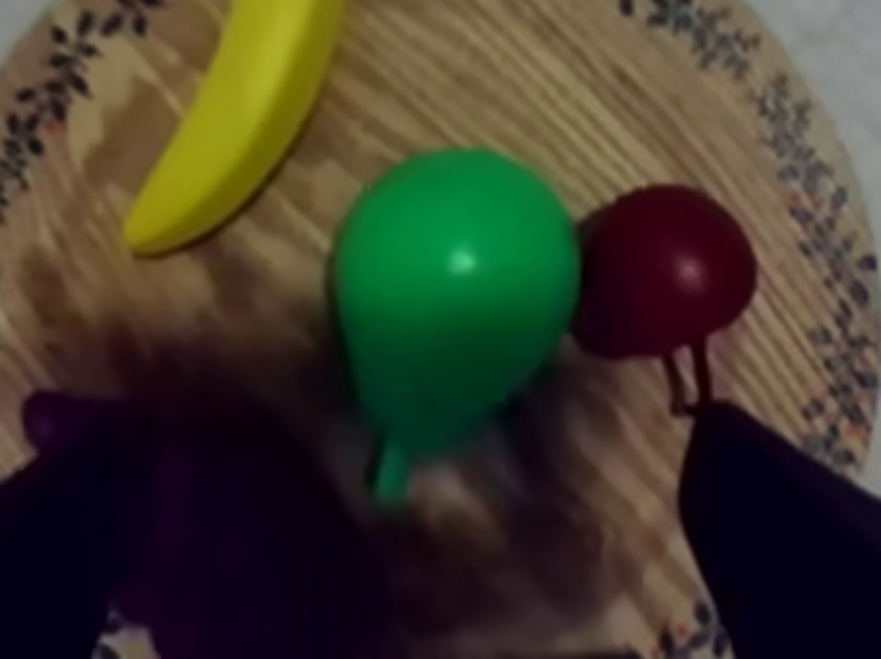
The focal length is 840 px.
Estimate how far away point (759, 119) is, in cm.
25.8
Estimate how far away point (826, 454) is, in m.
0.243
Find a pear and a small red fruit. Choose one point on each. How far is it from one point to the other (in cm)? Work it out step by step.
Pear: pixel (454, 290), depth: about 20.3 cm
Small red fruit: pixel (667, 271), depth: about 21.3 cm
Difference across the image: about 5.8 cm
Depth difference = 21.3 - 20.3 = 1.0 cm
Total distance = sqrt(difference across the image^2 + depth difference^2) = sqrt(5.8^2 + 1.0^2) = 5.9 cm
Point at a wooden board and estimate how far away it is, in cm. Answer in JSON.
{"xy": [604, 69], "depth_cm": 26.7}
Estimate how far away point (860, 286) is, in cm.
24.8
